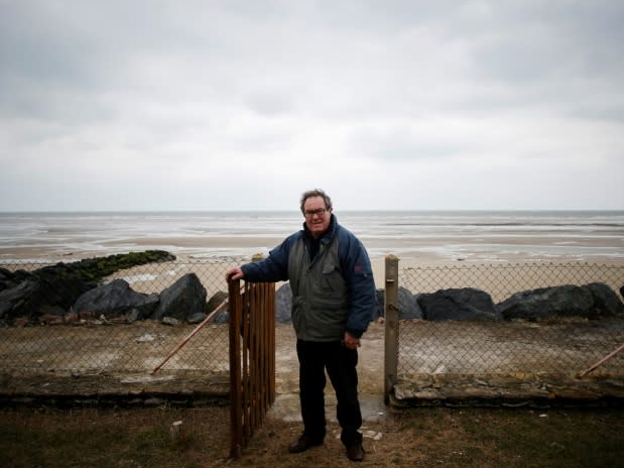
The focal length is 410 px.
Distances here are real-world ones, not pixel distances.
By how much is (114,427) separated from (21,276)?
10392 mm

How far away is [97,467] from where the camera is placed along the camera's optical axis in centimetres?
347

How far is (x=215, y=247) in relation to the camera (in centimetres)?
2582

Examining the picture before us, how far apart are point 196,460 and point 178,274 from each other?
11557 mm

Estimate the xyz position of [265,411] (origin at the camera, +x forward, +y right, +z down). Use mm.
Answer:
(4289, -479, 1828)

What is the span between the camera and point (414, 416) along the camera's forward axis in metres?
4.17

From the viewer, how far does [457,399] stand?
168 inches

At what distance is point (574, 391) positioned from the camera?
4.24 meters

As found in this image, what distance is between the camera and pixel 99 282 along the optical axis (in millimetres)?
12745

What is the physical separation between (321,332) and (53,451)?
8.60 feet

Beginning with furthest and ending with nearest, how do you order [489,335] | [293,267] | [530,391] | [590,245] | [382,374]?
[590,245], [489,335], [382,374], [530,391], [293,267]

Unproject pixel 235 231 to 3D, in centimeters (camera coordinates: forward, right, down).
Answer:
(4392, -812, -24)

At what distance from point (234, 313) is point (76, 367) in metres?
3.73

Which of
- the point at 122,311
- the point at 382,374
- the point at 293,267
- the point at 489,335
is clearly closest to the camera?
the point at 293,267

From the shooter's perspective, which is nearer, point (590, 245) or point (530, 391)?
point (530, 391)

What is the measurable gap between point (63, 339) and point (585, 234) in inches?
1547

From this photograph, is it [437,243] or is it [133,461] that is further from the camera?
[437,243]

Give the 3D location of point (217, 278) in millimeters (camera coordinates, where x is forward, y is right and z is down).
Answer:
(13490, -3081, 1466)

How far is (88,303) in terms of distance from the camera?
844 centimetres

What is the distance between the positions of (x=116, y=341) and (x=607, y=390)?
679 centimetres

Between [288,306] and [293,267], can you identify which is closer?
[293,267]

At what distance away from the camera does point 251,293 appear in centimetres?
378

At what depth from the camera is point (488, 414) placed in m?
4.18
